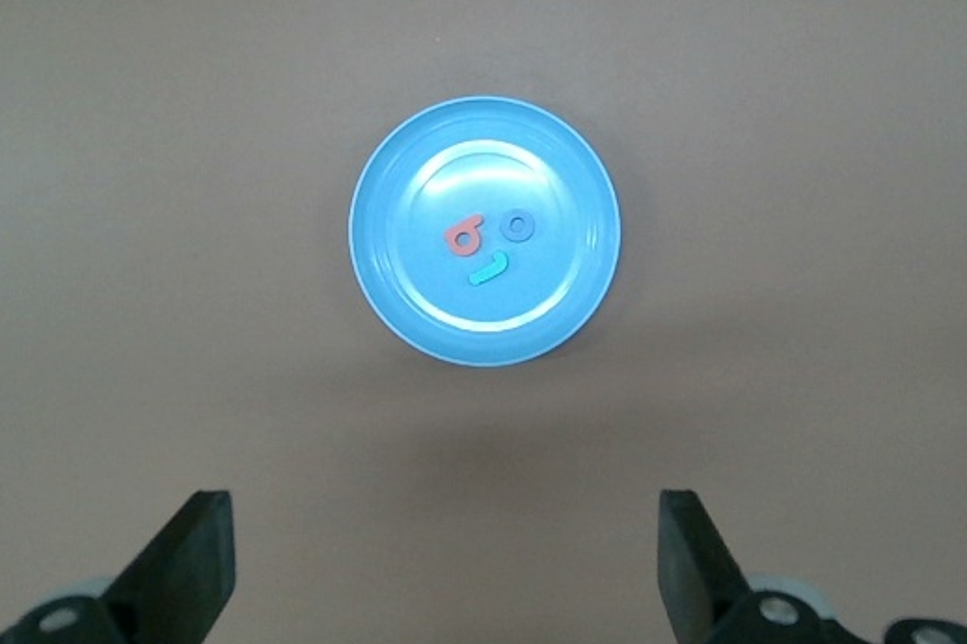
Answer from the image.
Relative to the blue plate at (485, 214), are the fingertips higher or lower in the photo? lower
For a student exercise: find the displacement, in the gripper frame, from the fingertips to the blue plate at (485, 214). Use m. right 0.003, then up 0.043, then forward 0.383
